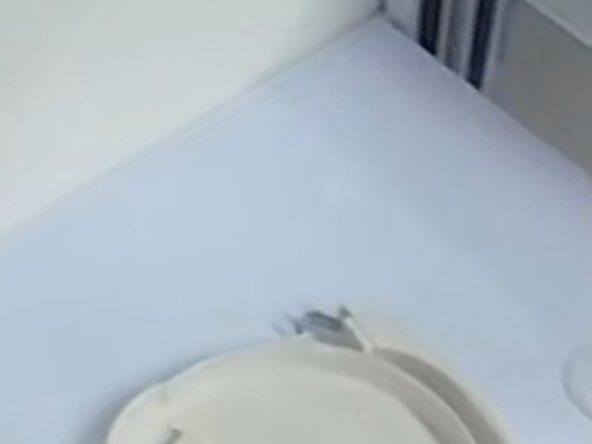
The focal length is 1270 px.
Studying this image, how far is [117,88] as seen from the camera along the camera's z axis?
0.861 metres

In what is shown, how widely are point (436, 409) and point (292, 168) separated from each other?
0.666 ft

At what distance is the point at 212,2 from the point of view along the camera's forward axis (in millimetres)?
866

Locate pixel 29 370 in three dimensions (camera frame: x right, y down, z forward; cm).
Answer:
(-17.0, 9.5, 80.7)

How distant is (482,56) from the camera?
103.1 centimetres

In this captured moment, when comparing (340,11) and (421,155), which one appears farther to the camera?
(340,11)

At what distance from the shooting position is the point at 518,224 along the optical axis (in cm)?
79.1

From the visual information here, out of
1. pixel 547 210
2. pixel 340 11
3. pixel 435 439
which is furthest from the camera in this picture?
pixel 340 11

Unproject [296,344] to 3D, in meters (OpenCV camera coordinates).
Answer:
(0.000, 0.071, 0.729)

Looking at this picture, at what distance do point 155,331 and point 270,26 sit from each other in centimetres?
22.6

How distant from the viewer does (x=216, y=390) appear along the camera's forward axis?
2.341 feet

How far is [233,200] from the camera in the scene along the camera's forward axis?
83.0 cm

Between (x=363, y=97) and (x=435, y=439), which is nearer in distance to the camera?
(x=435, y=439)

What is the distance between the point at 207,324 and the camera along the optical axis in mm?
823

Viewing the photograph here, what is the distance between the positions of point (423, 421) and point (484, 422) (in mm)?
38

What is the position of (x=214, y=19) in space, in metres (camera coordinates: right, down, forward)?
(-0.055, -0.138, 0.869)

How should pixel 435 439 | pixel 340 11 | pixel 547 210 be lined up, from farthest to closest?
pixel 340 11 → pixel 547 210 → pixel 435 439

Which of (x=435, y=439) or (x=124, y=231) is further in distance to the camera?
(x=124, y=231)

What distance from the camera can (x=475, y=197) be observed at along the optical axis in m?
0.800

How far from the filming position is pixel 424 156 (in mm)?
810

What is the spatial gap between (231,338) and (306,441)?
0.457ft

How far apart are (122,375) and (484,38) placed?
407mm

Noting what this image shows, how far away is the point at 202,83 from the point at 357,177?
13.6cm
